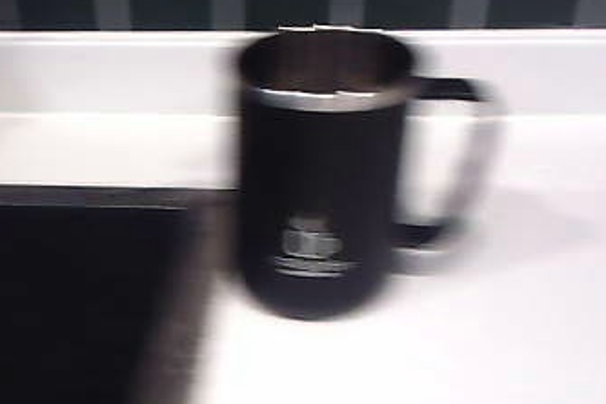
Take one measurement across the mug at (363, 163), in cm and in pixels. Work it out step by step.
Real size ≈ 12.0 cm
Edges: (363, 31), (363, 301)
Apparent size = 301 - 31 = 270 px
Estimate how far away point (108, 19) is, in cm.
55.8
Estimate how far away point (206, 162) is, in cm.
51.8
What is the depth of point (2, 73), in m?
0.573
